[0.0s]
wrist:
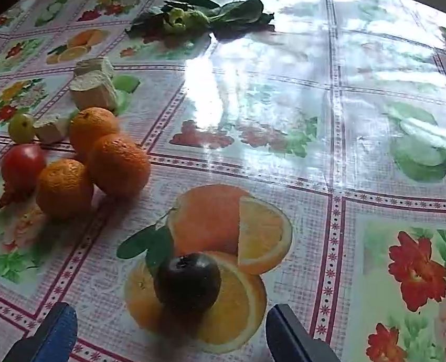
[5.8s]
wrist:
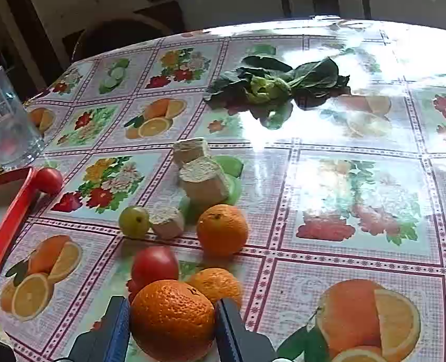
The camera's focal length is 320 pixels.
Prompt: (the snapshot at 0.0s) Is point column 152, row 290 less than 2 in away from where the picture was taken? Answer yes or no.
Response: no

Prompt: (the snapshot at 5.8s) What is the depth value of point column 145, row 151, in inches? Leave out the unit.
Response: 13.8

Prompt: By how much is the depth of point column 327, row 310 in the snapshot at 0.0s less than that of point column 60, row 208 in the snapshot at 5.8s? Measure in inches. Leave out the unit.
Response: 6.8

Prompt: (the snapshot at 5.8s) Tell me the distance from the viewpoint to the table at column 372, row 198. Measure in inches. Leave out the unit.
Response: 9.1

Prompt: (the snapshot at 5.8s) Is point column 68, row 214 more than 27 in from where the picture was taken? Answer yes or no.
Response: no

